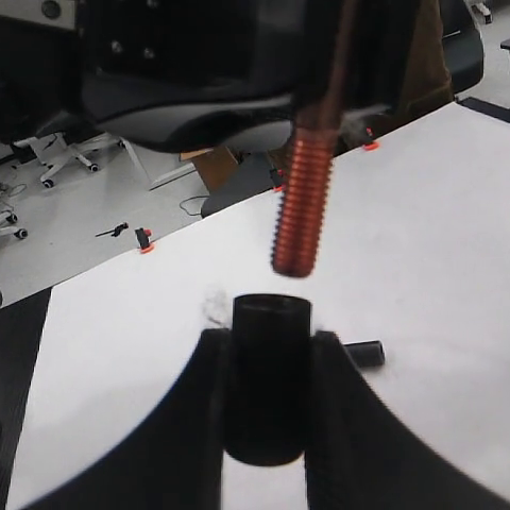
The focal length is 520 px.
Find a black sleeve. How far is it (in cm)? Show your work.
Position in the image: (270, 398)
Edge pixels: (265, 466), (269, 294)
Size in the image = √((269 − 265)² + (466 − 294)²) = 172 px
True size ≈ 3.6 cm
Distance = focal length × true size ÷ size in the image = 520 × 3.6 ÷ 172 = 10.9 cm
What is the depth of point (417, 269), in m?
0.464
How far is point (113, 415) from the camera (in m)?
0.443
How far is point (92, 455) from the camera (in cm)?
41.3
